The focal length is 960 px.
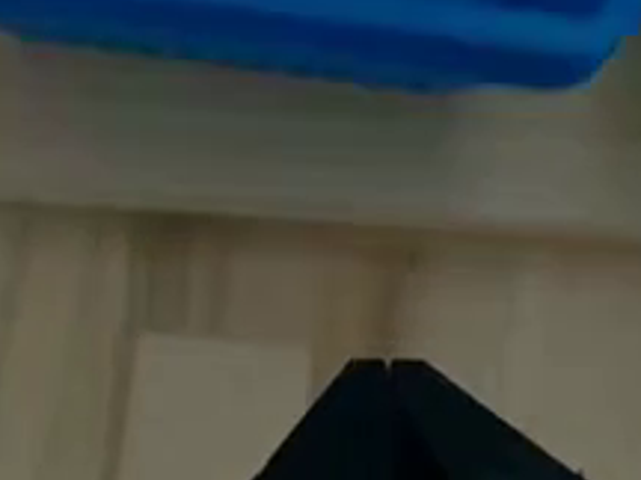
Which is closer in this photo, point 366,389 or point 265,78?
point 366,389

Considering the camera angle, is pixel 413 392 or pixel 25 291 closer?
pixel 413 392

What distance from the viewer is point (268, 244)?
0.739 feet

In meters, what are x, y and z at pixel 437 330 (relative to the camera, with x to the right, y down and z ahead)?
(0.027, 0.021, 0.223)

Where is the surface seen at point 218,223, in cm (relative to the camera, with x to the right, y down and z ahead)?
(-2.4, -0.4, 22.6)

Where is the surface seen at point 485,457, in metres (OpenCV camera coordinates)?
(0.014, 0.018, 0.080)

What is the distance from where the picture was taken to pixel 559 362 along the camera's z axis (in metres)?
0.222

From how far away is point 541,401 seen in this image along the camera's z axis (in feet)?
0.723

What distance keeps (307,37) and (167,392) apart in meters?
0.117

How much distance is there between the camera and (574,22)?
11.7 cm

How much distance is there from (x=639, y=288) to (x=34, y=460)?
0.476 feet

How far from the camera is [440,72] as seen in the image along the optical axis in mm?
131

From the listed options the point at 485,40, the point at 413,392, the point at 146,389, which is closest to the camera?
the point at 413,392

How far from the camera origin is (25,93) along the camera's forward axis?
7.44 inches

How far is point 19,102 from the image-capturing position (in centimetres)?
18.9

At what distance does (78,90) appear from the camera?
0.189 meters

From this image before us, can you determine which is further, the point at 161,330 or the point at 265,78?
the point at 161,330

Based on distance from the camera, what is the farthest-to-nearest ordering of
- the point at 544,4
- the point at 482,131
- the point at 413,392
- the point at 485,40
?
the point at 482,131
the point at 544,4
the point at 485,40
the point at 413,392

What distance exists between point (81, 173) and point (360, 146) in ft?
0.179

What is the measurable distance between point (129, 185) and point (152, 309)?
4.5 centimetres

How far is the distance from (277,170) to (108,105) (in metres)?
0.036

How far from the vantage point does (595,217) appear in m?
0.184

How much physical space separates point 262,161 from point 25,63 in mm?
51
